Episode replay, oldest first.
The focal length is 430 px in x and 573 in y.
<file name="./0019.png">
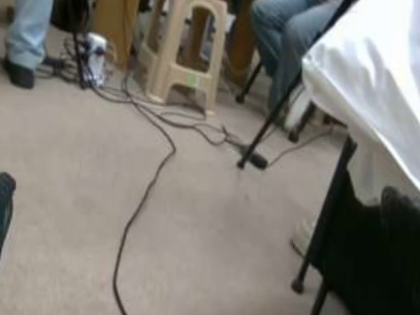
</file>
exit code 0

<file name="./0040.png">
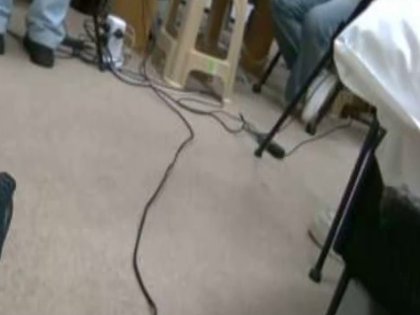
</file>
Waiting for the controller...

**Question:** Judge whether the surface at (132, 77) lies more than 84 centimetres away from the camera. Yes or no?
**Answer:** yes

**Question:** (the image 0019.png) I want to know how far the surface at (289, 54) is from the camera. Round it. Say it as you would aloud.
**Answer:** two hundred twenty-five centimetres

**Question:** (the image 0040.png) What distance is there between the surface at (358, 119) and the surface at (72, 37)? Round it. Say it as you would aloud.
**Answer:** two hundred three centimetres

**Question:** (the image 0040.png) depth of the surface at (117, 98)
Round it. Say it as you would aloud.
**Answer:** one hundred sixty-six centimetres

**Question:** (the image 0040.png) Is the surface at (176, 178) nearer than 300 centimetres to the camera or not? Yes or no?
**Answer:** yes

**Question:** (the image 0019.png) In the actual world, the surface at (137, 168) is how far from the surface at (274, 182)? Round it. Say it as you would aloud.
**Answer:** sixty-one centimetres

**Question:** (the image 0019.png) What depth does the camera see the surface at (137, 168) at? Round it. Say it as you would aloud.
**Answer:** one hundred thirty-seven centimetres

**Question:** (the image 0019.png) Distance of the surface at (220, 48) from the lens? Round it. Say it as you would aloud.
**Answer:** two hundred sixteen centimetres

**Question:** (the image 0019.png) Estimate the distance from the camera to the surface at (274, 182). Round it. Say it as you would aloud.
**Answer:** one hundred seventy-four centimetres

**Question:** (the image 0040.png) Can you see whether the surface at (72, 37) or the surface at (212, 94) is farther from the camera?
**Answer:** the surface at (212, 94)

